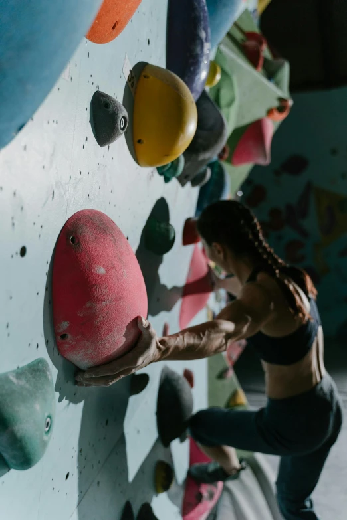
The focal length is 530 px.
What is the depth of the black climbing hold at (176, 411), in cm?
168.1
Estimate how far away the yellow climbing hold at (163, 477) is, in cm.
163.7
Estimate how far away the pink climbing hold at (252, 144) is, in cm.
229.9
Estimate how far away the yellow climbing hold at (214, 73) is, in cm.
167.3
